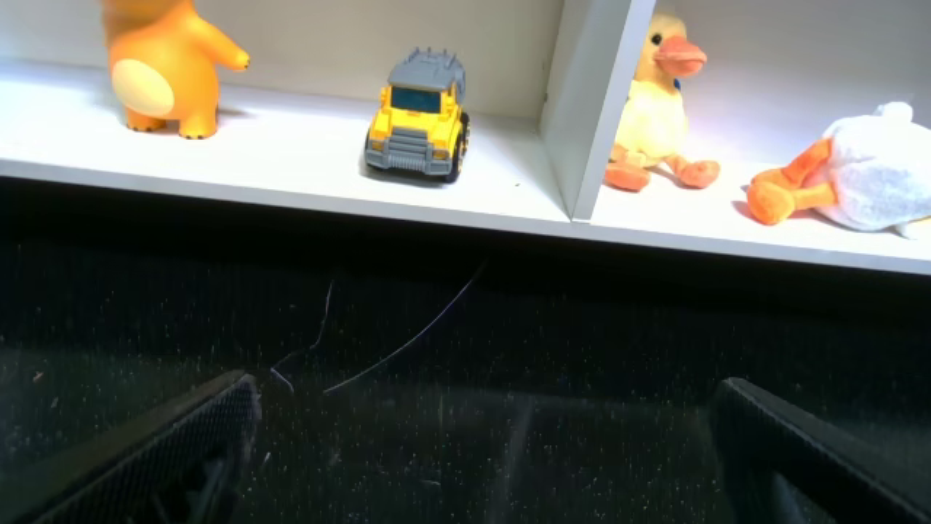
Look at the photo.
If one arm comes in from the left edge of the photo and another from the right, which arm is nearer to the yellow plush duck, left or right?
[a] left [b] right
b
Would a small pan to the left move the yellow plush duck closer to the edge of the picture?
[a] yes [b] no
a
